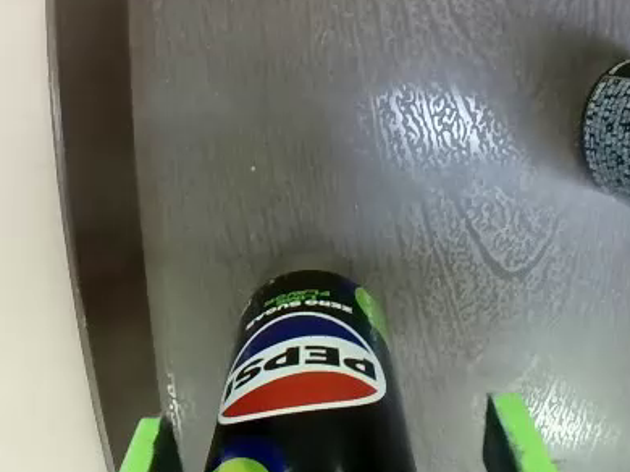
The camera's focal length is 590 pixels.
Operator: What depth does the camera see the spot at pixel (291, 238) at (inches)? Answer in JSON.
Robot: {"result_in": 8.0}
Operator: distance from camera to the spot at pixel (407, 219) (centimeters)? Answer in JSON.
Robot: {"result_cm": 20.3}
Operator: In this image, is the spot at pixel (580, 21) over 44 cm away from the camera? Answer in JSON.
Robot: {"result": false}
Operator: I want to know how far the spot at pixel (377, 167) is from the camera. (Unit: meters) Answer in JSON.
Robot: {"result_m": 0.196}
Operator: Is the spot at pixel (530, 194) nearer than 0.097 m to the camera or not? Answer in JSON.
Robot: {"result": false}
